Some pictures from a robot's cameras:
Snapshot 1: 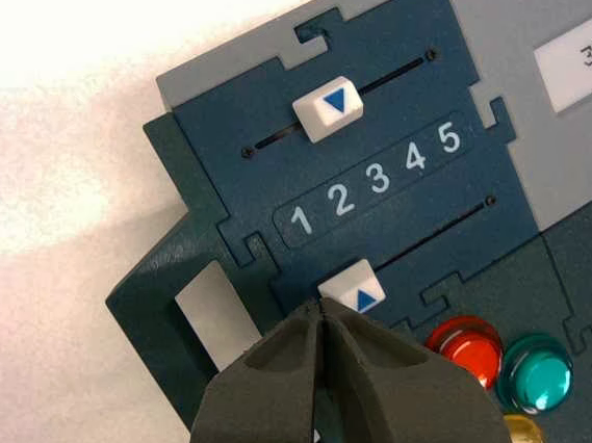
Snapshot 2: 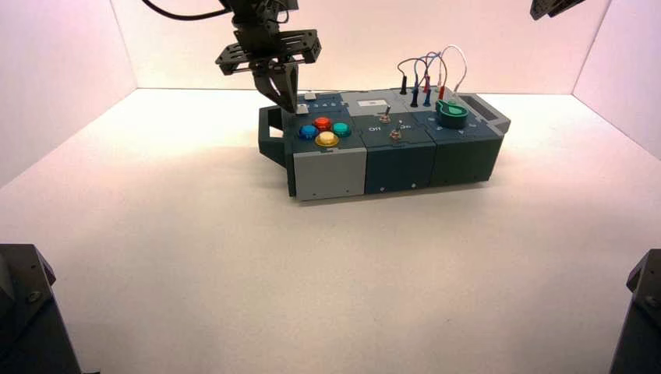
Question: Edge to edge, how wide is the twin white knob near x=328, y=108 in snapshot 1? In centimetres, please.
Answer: About 1.3cm

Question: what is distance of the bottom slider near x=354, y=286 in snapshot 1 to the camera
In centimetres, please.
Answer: About 15.1cm

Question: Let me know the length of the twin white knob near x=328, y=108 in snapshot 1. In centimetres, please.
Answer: About 1.9cm

